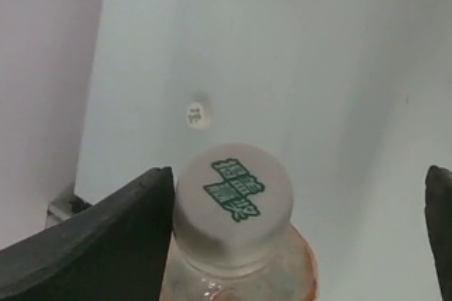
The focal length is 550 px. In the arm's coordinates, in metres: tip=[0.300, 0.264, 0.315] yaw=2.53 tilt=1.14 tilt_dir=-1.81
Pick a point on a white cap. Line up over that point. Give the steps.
White cap: at (235, 191)
Where the gripper would land: (298, 180)
Offset right in the picture ≈ -0.009 m
Offset up in the picture ≈ -0.003 m
Picture right, in the arm's axes = (cos(yaw), sin(yaw)) = (cos(2.53), sin(2.53)) = (-0.819, 0.574)
Picture up, in the arm's axes = (-sin(yaw), cos(yaw)) = (-0.574, -0.819)
Move = offset right * picture right + offset up * picture up = -0.009 * (-0.819, 0.574) + (-0.003) * (-0.574, -0.819) = (0.009, -0.003) m
Goal = tip + move = (0.300, 0.264) + (0.009, -0.003) = (0.309, 0.261) m
Distance to move = sqrt(0.009^2 + (-0.003)^2) = 0.009 m
Already lined up (within 0.02 m)? 0.009 < 0.02, so yes
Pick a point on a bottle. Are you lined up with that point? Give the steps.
Bottle: at (238, 283)
Where the gripper would land: (298, 180)
Offset right in the picture ≈ -0.017 m
Offset up in the picture ≈ -0.028 m
Picture right, in the arm's axes = (cos(yaw), sin(yaw)) = (cos(2.53), sin(2.53)) = (-0.819, 0.574)
Picture up, in the arm's axes = (-sin(yaw), cos(yaw)) = (-0.574, -0.819)
Move = offset right * picture right + offset up * picture up = -0.017 * (-0.819, 0.574) + (-0.028) * (-0.574, -0.819) = (0.030, 0.013) m
Goal = tip + move = (0.300, 0.264) + (0.030, 0.013) = (0.330, 0.277) m
Distance to move = sqrt(0.030^2 + 0.013^2) = 0.033 m
Lined up (within 0.02 m)? 0.033 >= 0.02, so no
